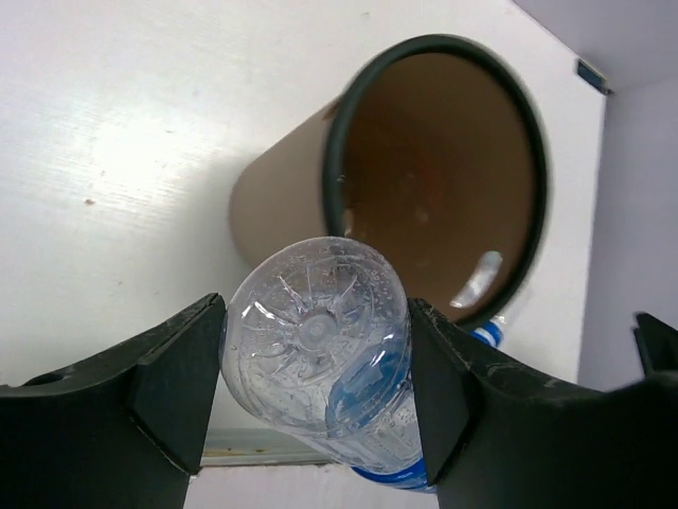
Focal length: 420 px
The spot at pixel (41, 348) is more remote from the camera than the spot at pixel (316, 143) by 120mm.
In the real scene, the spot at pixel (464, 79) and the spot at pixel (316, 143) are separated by 128mm, point to point.
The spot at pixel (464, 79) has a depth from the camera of 291mm.
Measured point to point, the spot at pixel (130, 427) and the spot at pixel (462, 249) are 314mm apart.
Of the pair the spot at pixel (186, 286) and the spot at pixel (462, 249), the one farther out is the spot at pixel (186, 286).
